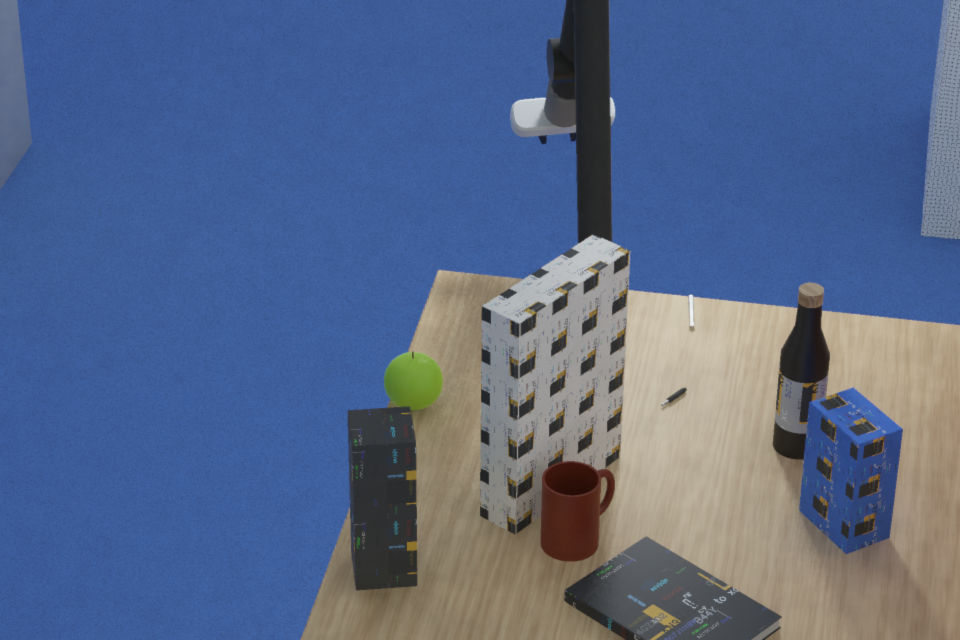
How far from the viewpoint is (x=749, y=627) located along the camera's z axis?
283.0cm

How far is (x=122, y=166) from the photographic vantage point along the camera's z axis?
5523mm

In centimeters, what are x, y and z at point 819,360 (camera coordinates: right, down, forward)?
(40.9, 4.9, 304.6)

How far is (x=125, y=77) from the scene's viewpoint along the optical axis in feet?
19.24

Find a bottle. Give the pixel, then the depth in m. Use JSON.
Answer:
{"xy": [801, 373], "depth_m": 3.050}

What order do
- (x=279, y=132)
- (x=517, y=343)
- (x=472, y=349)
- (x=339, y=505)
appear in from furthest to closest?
(x=279, y=132) → (x=339, y=505) → (x=472, y=349) → (x=517, y=343)

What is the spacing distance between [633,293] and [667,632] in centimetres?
72.1

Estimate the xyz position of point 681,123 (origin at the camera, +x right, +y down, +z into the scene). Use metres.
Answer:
(0.455, -0.444, 5.702)

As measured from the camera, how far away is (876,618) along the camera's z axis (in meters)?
2.87

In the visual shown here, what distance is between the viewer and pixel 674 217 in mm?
5361

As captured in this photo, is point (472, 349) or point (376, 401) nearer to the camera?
point (472, 349)

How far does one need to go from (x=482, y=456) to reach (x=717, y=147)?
274.9 centimetres

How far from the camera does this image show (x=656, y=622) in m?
2.84

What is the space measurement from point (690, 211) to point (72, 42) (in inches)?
63.34

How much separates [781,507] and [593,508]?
26.0 cm

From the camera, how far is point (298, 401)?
4.79m

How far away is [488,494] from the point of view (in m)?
2.99

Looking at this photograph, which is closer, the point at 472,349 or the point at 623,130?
the point at 472,349
